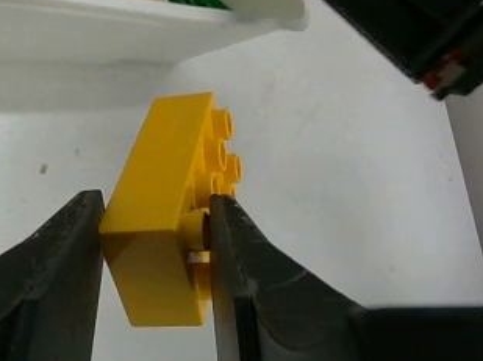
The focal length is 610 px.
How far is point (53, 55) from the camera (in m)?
0.318
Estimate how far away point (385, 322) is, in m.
0.034
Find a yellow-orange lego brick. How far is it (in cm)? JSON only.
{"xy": [180, 163], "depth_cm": 15.3}
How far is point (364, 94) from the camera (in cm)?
58.6
